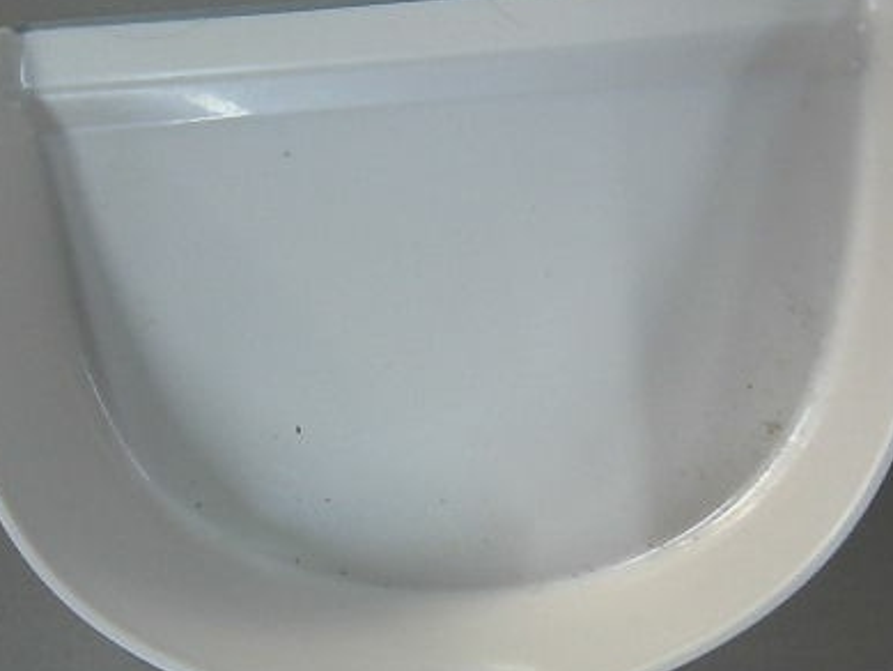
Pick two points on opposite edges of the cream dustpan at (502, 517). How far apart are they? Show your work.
Physical span: about 17.5 cm
Edges: (31, 560), (877, 484)
Apparent span = sqrt((877 - 31)^2 + (560 - 484)^2) = 849 px
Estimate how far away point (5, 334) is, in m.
0.26
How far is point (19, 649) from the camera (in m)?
0.28
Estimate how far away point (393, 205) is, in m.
0.27
